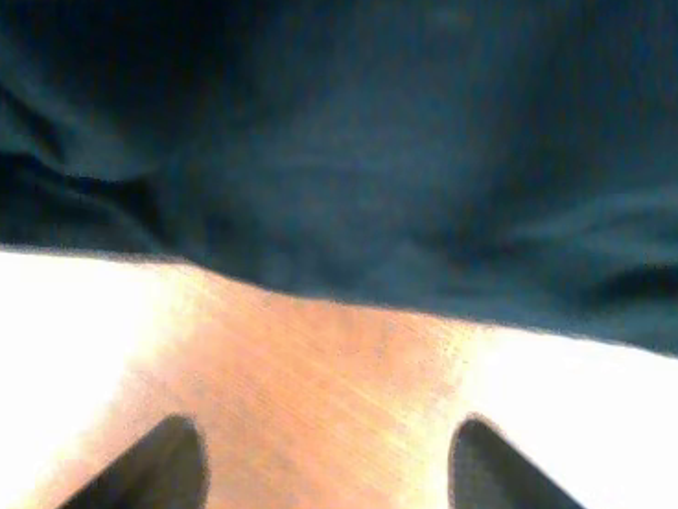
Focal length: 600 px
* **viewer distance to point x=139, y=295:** 16.4 cm
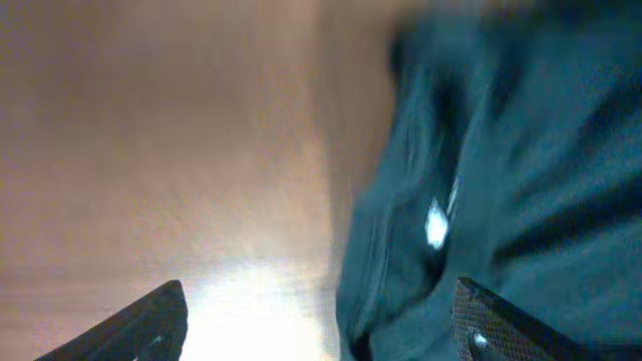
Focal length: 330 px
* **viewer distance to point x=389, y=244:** 17.8 cm
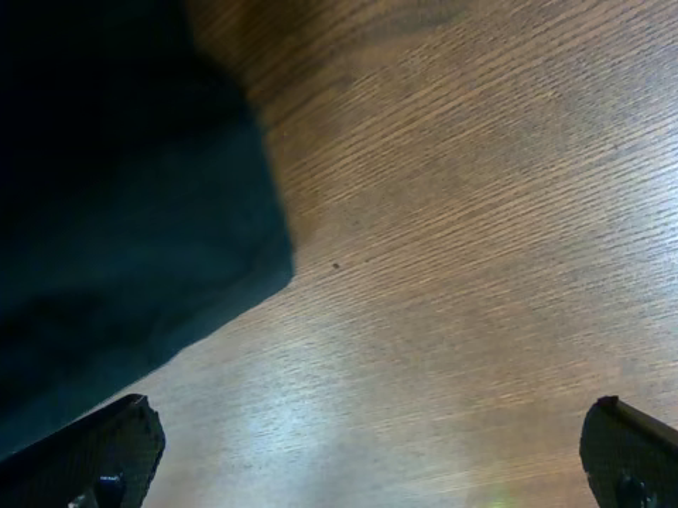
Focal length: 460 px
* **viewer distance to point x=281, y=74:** 19.0 cm
